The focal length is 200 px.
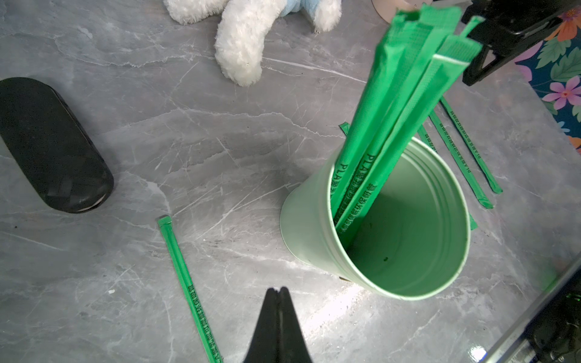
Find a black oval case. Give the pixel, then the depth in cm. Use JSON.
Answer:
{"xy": [46, 145], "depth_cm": 21.1}

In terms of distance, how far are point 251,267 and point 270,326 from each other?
7.53 inches

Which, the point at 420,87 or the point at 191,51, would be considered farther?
the point at 191,51

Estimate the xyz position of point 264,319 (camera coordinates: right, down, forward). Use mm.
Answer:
(-6, 46, 73)

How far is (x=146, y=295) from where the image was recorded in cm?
22.6

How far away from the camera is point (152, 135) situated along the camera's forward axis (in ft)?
0.878

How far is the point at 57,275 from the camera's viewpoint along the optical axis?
21.6 centimetres

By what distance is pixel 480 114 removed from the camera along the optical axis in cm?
38.1

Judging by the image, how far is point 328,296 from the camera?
0.849 ft

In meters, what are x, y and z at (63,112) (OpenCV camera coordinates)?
(-0.248, -0.074, 0.231)

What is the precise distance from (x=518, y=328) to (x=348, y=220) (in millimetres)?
353

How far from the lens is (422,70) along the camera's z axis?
0.295 feet

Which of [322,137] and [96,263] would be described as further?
[322,137]

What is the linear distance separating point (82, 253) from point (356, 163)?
297 mm

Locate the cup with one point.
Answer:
(392, 226)

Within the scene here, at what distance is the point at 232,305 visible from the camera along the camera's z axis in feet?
0.780

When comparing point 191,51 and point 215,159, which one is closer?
point 215,159

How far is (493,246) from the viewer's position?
1.044ft

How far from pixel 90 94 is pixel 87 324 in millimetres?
257
